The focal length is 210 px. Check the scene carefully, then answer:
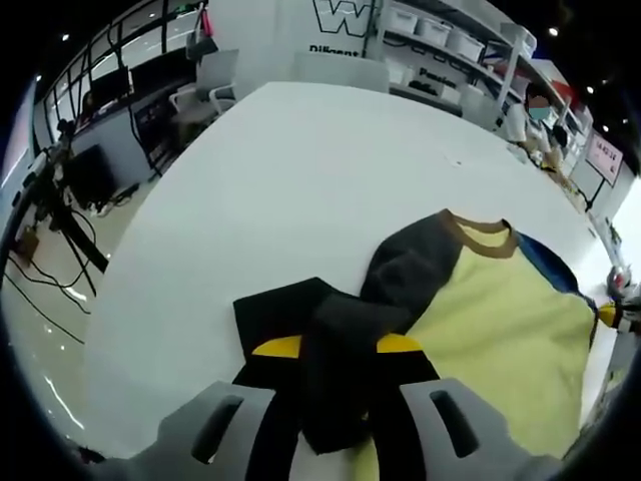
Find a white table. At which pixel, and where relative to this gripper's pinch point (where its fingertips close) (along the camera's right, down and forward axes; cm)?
(300, 171), offset (-2.7, -13.2, 11.9)

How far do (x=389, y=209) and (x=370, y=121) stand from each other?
0.291m

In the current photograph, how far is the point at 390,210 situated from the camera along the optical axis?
0.216 m

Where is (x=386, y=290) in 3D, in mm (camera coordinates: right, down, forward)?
(41, 34, 136)

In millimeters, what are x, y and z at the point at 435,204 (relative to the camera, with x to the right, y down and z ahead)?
(136, -43, 236)

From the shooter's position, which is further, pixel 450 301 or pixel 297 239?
pixel 297 239

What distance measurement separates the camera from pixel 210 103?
131.5 centimetres

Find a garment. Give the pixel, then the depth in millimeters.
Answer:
(501, 311), 138 millimeters

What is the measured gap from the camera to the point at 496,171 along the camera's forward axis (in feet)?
1.226

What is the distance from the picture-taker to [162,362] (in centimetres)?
9.8

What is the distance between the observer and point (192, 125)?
1.260 m

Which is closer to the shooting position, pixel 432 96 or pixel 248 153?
pixel 248 153

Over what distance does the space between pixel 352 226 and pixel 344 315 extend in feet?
0.354

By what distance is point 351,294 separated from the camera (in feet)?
0.497

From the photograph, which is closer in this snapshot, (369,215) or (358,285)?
(358,285)

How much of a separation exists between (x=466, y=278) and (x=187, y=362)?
0.758ft

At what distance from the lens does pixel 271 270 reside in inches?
6.24

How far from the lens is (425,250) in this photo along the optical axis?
6.77 inches

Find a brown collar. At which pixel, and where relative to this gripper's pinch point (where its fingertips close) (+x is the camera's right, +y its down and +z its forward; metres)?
[481, 228], offset (0.194, -0.064, 0.086)

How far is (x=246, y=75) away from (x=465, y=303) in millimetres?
1922
